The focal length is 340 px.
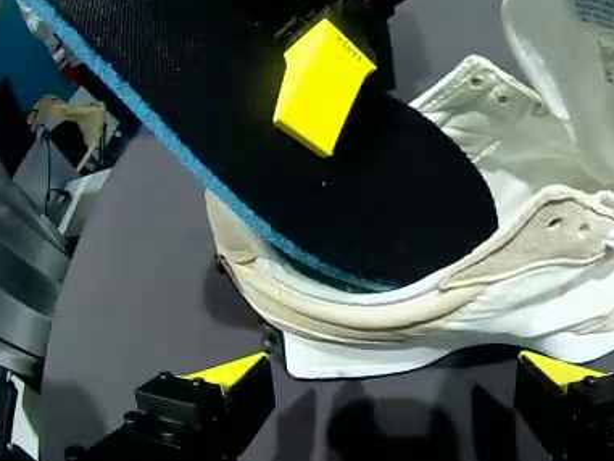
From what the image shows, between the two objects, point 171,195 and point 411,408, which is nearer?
point 411,408

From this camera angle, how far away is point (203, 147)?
7.8cm

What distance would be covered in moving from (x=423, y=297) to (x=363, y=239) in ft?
0.089

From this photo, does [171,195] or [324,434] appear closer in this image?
[324,434]

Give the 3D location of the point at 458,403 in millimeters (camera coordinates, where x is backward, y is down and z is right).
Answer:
(-148, 91, 74)

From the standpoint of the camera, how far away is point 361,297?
0.110 metres

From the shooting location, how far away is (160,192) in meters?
0.322

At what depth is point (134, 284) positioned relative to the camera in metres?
0.269

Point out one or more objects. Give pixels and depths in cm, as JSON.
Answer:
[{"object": "white shoe", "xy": [516, 253], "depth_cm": 8.8}, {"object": "insole", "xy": [240, 126], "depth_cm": 8.5}]

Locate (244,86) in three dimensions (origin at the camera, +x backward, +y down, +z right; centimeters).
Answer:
(-8.8, -3.9, -1.9)

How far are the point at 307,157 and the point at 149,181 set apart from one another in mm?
301

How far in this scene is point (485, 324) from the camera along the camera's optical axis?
105 mm

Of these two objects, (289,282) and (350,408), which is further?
(350,408)

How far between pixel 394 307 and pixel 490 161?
0.313 feet

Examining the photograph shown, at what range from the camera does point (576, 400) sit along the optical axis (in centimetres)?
5.4

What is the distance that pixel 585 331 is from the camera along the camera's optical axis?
0.106 m

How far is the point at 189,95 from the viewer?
0.077 m

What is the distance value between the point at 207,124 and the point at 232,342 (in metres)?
0.166
